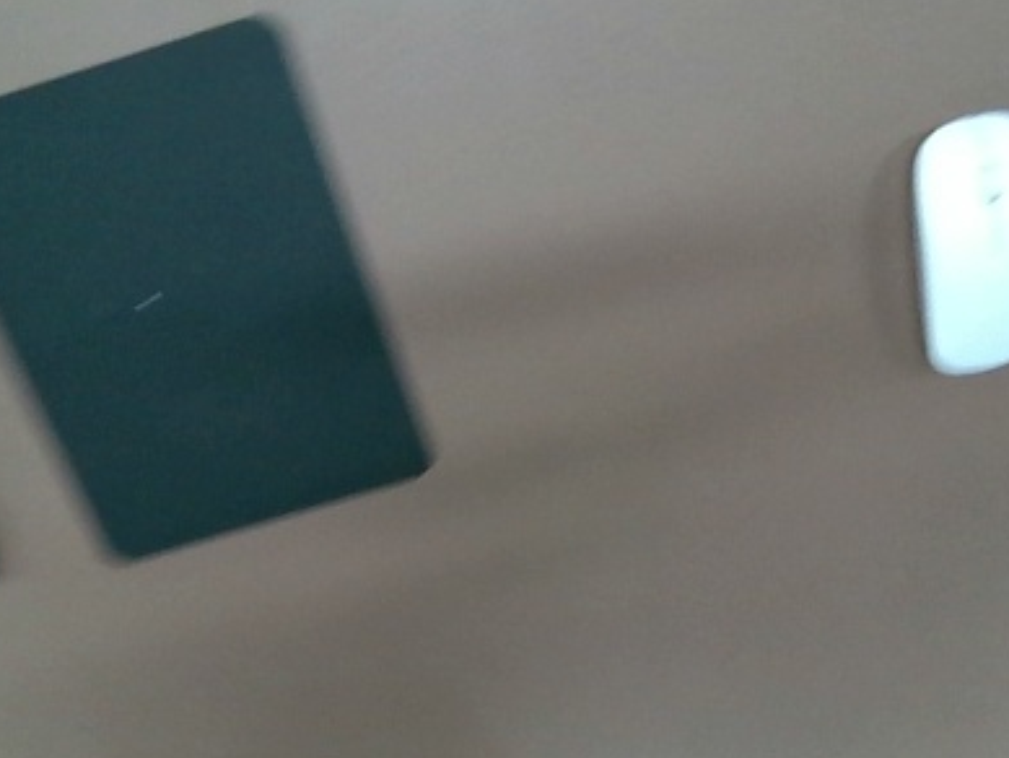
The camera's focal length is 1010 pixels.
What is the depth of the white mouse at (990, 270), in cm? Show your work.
True size ≈ 11.3 cm
Endpoints: (982, 115), (995, 367)
Size in pixels = √((995 - 982)² + (367 - 115)²) = 252 px
Depth = focal length · true size / size in pixels = 1010 · 11.3 / 252 = 45.3 cm
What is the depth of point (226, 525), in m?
0.478
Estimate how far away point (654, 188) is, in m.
0.439
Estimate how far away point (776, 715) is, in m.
0.538
